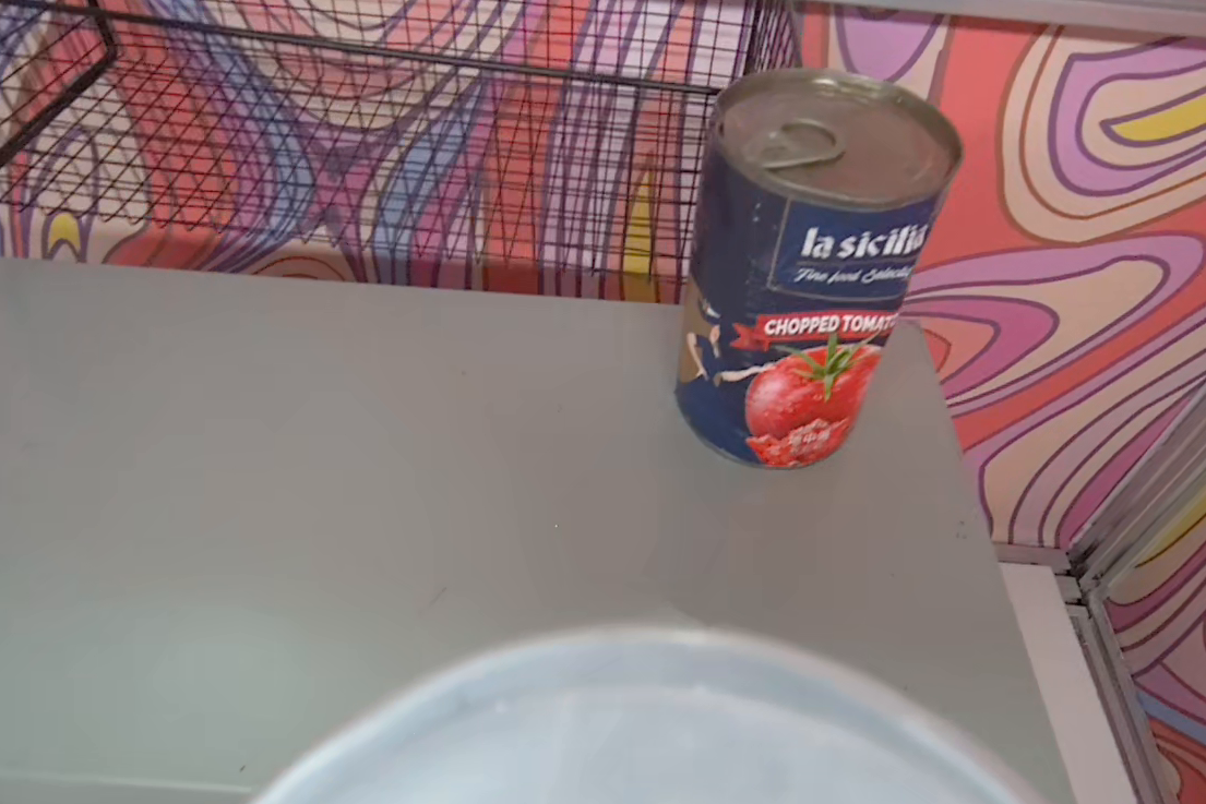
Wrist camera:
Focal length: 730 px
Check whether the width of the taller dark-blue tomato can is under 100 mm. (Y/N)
Y

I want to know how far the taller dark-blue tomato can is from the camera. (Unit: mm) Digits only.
208

